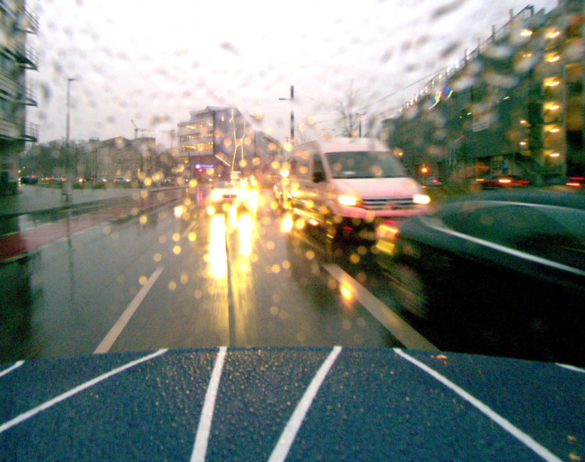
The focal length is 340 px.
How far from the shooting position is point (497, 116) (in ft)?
188

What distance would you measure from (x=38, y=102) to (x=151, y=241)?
27509 mm

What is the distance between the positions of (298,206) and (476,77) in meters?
68.9

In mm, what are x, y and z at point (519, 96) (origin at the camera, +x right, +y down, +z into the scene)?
(29731, -18515, 50614)

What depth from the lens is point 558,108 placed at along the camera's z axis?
4963cm

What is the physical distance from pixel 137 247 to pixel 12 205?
15.7m

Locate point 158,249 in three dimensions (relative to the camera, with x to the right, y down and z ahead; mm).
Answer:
(-3163, 447, 7579)

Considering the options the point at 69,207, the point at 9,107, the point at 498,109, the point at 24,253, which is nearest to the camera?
the point at 24,253

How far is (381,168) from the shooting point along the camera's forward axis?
31.2 feet

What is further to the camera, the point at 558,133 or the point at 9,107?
the point at 558,133

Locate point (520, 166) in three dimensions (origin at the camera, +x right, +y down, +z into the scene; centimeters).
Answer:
(3128, -971, 5507)

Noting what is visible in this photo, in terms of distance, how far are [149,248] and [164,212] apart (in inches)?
308

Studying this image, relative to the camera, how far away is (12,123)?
2092 cm

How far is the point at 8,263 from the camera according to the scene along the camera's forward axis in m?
6.09

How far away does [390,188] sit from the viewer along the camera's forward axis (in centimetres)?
782

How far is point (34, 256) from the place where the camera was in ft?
21.9

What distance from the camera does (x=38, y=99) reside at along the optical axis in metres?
25.0

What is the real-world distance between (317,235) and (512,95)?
5700 cm

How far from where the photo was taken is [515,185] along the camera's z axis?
94.4 ft

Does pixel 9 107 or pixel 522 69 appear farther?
pixel 522 69

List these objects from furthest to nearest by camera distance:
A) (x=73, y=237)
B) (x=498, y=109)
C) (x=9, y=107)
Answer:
(x=498, y=109)
(x=9, y=107)
(x=73, y=237)

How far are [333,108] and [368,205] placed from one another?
465 inches

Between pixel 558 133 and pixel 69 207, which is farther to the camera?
pixel 558 133
